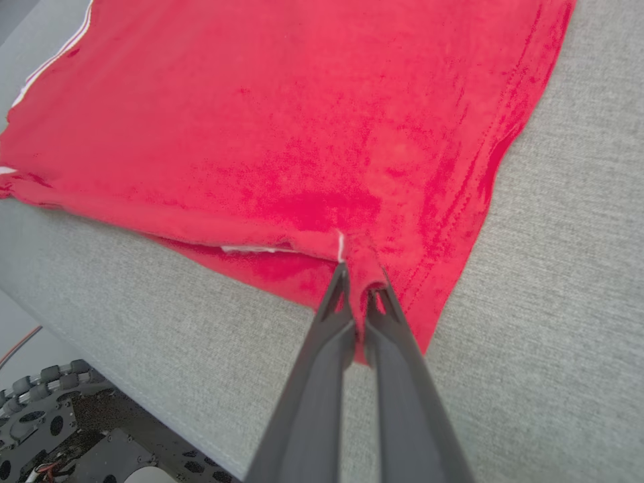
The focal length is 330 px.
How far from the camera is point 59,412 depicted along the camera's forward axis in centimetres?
44.5

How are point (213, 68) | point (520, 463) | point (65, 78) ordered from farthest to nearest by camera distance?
point (65, 78) → point (213, 68) → point (520, 463)

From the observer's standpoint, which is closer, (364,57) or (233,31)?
(364,57)

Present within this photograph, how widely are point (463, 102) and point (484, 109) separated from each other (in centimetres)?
1.0

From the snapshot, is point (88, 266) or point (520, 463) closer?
point (520, 463)

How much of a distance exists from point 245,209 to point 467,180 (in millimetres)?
116

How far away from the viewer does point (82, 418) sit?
447mm

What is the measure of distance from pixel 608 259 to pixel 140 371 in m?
0.241

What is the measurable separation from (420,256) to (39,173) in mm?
305

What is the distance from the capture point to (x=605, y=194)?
4.89 inches

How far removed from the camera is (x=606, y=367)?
0.111 m

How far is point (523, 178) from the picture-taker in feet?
0.452

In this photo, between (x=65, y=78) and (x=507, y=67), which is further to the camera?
(x=65, y=78)

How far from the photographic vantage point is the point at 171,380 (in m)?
0.189

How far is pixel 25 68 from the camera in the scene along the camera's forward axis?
1.207ft

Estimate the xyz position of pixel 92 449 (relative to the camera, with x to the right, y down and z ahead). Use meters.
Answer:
(-0.306, 0.277, 0.448)

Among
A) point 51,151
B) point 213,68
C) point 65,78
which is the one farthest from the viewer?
point 65,78

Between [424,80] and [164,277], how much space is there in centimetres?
18.5

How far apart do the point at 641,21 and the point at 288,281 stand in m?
0.214

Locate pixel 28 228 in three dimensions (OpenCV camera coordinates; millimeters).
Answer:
(-238, -11, 277)

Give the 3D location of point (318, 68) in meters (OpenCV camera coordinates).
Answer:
(-0.002, -0.103, 0.195)

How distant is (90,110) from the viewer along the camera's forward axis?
10.87 inches

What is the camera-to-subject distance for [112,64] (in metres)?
0.286
